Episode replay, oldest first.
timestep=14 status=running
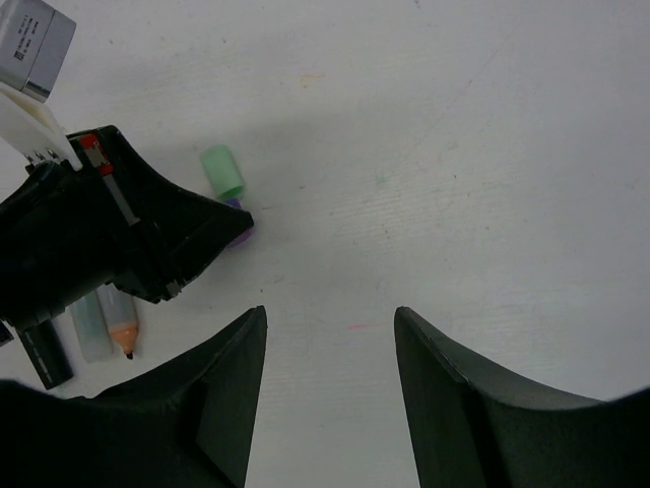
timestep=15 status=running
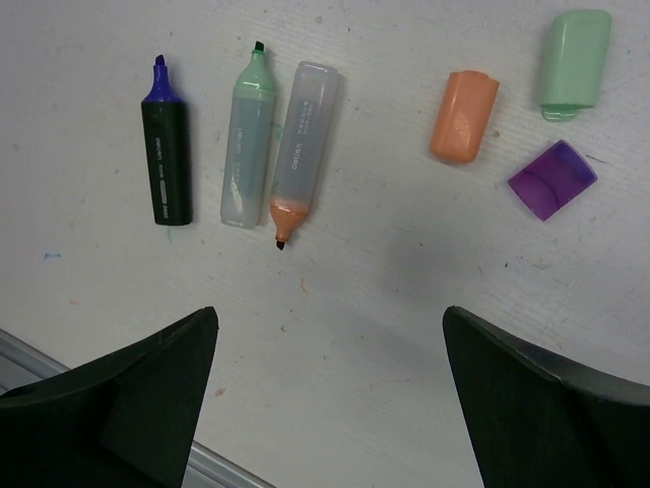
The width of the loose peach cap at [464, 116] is 2.3 cm.
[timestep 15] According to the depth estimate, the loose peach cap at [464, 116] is 18.8 cm from the camera.
